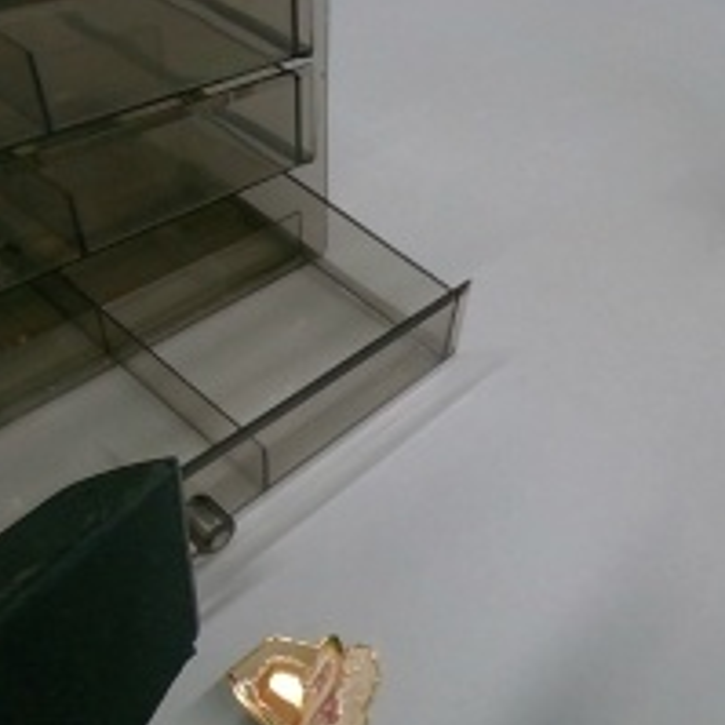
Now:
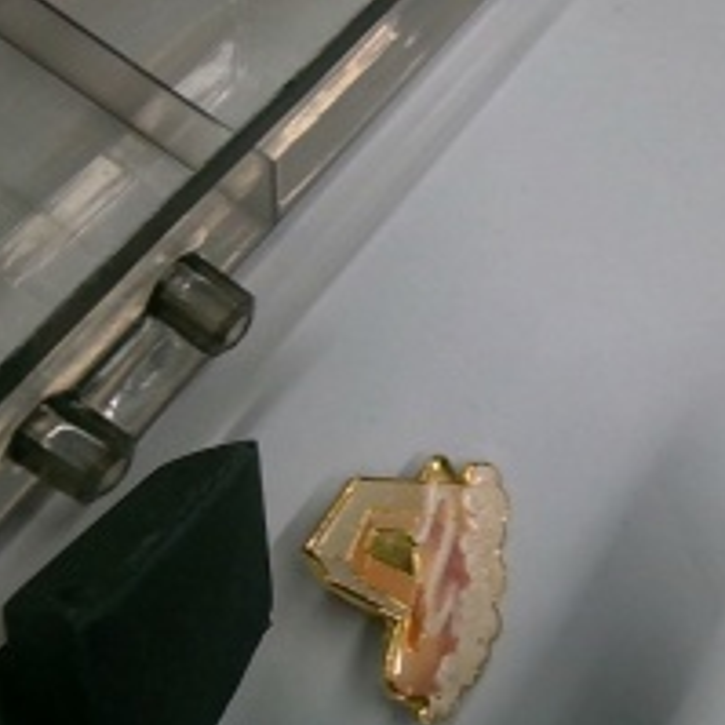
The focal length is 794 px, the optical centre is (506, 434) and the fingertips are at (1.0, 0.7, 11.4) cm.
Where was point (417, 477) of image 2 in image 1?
[315, 645]
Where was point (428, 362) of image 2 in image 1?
[344, 581]
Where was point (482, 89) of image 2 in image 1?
[421, 421]
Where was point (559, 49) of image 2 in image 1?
[478, 401]
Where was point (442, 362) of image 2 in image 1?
[354, 582]
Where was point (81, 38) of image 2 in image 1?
[176, 379]
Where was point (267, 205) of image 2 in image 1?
[260, 475]
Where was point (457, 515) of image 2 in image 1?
[337, 674]
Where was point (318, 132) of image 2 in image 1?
[299, 435]
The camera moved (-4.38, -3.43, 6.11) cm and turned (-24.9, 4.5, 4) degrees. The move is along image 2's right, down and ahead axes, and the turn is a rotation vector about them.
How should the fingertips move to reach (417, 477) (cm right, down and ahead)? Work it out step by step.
In image 1: (315, 645)
Lens distortion: small
Corrected for the turn = (315, 645) rotated by (24.9, -4.5, -4) degrees = (255, 310)
Shift in y = 310 - 477 = -167 px
Pixels from centre = 310 - 434 = -124 px
Depth = (focal length * move down - pixels from centre * move ahead) / shift = (794 * (-3.43) - (-124) * 6.11) / (-167) = (-2723.42 - (-757.64)) / (-167) = -1965.78 / (-167) = 11.8 cm
Right of the camera = (x - centre x) * depth / focal length = (417 - 506) * 11.8 / 794 = -1.3 cm
Down from the camera = (y - centre y) * depth / focal length = (477 - 434) * 11.8 / 794 = 0.6 cm
From the fingertips = (right, down, depth) - fingertips = (-1.3, 0.6, 11.8) - (1.0, 0.7, 11.4) = (-2.3, -0.1, 0.4) cm
Between the fingers? maybe
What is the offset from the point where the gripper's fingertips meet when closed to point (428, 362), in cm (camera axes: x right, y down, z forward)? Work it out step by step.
In image 1: (344, 581)
Lens distortion: small
Corrected for the turn = (344, 581) rotated by (24.9, -4.5, -4) degrees = (273, 243)
Shift in x = 273 - 428 = -155 px
Pixels from centre = 273 - 506 = -233 px
Depth = (focal length * move right - pixels from centre * move ahead) / shift = (794 * (-4.38) - (-233) * 6.11) / (-155) = (-3477.72 - (-1423.63)) / (-155) = -2054.09 / (-155) = 13.3 cm
Right of the camera = (x - centre x) * depth / focal length = (428 - 506) * 13.3 / 794 = -1.3 cm
Down from the camera = (y - centre y) * depth / focal length = (362 - 434) * 13.3 / 794 = -1.2 cm
From the fingertips = (right, down, depth) - fingertips = (-1.3, -1.2, 13.3) - (1.0, 0.7, 11.4) = (-2.3, -1.9, 1.9) cm
Between the fingers? no
